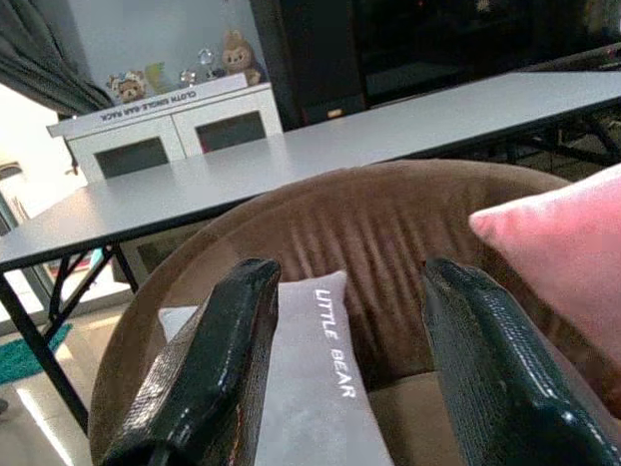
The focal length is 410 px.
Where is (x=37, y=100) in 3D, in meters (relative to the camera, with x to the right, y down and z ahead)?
(-0.984, -0.479, 1.481)

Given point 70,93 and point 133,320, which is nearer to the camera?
point 133,320

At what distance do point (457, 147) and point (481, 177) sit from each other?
0.158 metres

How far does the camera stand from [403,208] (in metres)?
0.713

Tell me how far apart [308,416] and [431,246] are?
37.1cm

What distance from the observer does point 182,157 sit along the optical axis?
1379mm

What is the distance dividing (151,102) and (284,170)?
0.662 m

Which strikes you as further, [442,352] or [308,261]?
[308,261]

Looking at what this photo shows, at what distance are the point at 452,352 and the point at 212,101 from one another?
1.393 m

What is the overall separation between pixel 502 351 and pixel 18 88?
183.2 centimetres

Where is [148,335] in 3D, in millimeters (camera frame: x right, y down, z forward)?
(-228, 145, 574)

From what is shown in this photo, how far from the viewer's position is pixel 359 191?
2.416 ft

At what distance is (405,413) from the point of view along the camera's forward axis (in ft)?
2.130

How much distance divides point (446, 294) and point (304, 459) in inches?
15.78

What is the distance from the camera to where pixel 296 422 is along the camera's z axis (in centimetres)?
43.7

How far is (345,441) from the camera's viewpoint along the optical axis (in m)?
0.438

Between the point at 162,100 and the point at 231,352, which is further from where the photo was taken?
the point at 162,100

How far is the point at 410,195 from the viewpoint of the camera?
0.719 meters

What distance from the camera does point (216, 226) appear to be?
0.736 m

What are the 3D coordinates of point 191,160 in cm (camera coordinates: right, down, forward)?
(-38.7, -23.6, 133.1)

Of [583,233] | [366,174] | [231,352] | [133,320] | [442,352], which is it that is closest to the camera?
[231,352]

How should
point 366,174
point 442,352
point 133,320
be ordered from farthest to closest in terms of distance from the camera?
point 366,174 > point 133,320 > point 442,352

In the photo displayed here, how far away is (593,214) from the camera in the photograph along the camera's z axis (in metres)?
0.303
